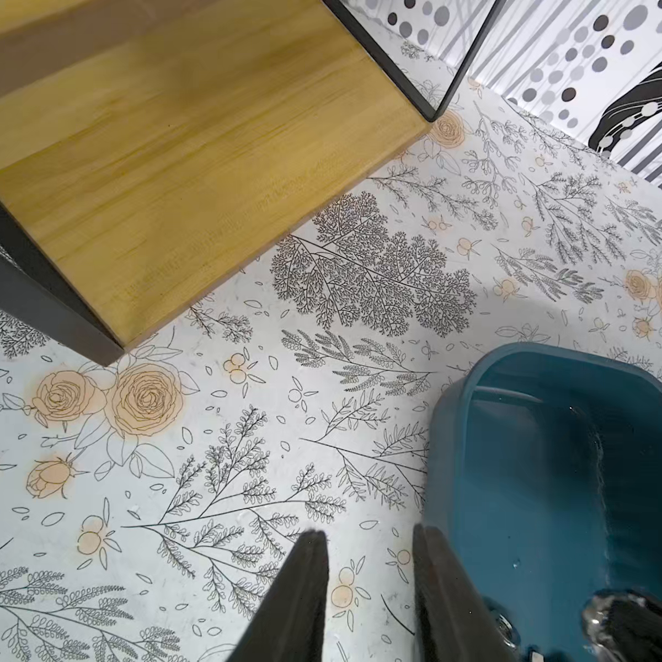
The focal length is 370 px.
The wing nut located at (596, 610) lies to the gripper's right.
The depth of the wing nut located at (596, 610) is 17.0 cm.
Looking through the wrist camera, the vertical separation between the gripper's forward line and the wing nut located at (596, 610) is 9.4 cm down.
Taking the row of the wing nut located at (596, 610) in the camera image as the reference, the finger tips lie above it.
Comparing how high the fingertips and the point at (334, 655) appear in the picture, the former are higher.
